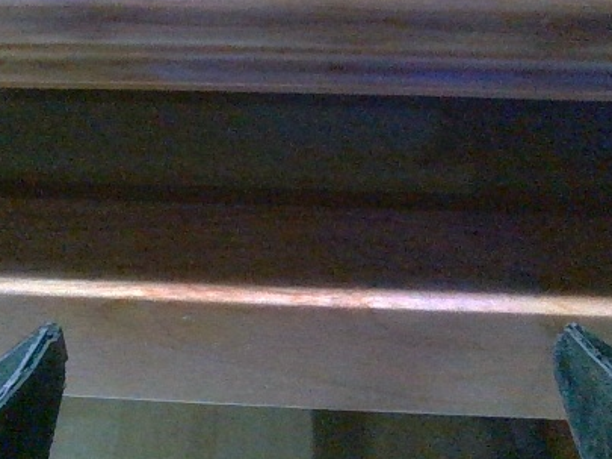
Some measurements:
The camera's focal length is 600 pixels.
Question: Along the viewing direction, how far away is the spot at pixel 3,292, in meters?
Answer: 0.112 meters.

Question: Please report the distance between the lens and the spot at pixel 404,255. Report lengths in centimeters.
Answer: 11.7 centimeters.

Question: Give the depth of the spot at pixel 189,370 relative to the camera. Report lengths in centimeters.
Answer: 12.6 centimeters.

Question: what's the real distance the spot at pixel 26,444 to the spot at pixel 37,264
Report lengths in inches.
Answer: 1.6 inches.

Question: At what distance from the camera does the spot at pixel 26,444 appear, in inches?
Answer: 3.3 inches.

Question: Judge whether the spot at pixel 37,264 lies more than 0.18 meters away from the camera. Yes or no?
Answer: No.

